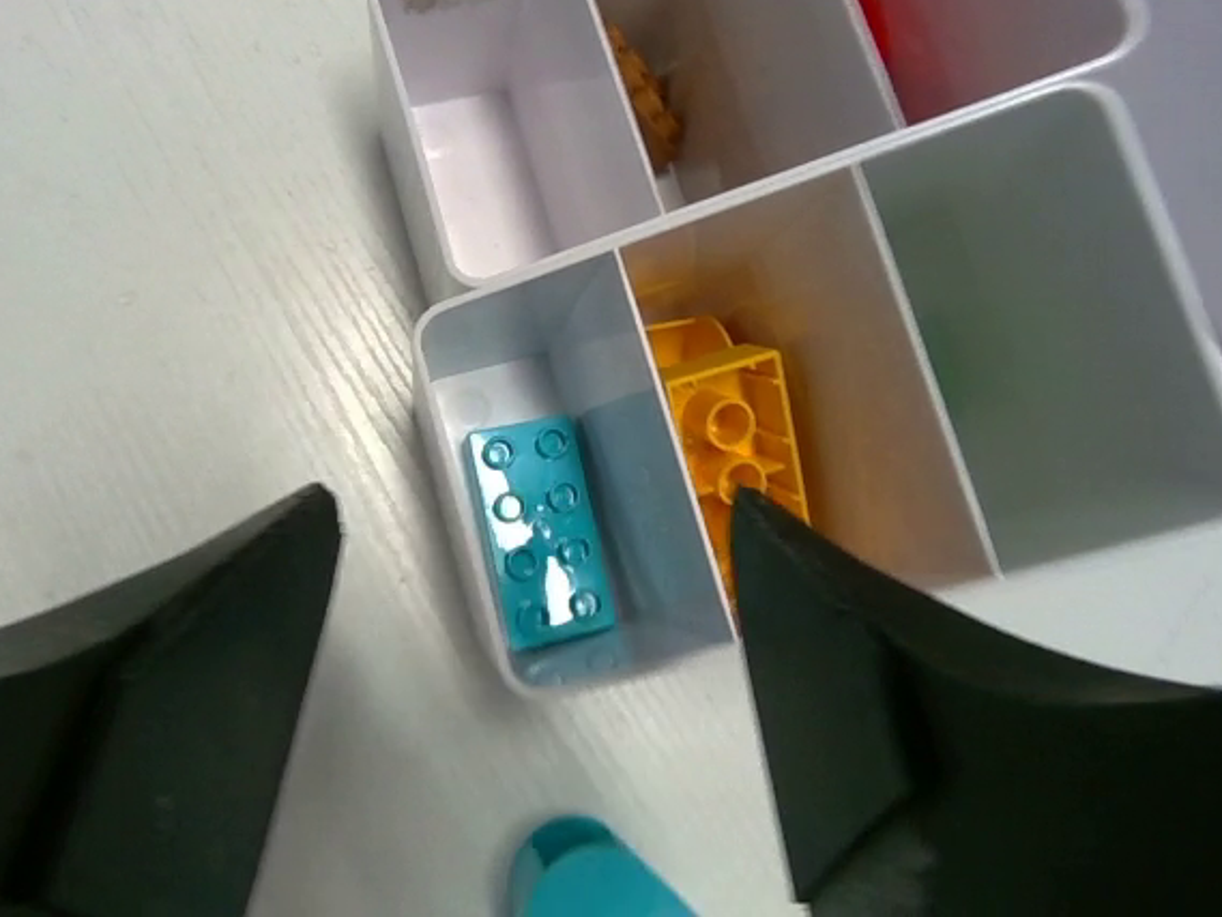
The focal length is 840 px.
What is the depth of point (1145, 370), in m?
0.18
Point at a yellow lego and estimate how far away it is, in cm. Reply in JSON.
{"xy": [726, 389], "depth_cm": 21.5}
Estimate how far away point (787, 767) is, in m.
0.11
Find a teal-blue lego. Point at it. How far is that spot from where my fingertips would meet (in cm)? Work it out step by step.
Where the fingertips would meet: pixel (531, 508), depth ≈ 14.9 cm
Teal-blue lego: pixel (540, 531), depth ≈ 24.0 cm
Ahead = object depth − fingertip depth = 24.0 − 14.9 = 9.1 cm
Right of the fingertips ≈ -0.2 cm
Down from the fingertips ≈ 1.7 cm
Distance = √(ahead² + right² + down²) = √(9.1² + (-0.2)² + 1.7²) = 9.3 cm
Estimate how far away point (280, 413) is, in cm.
25.9
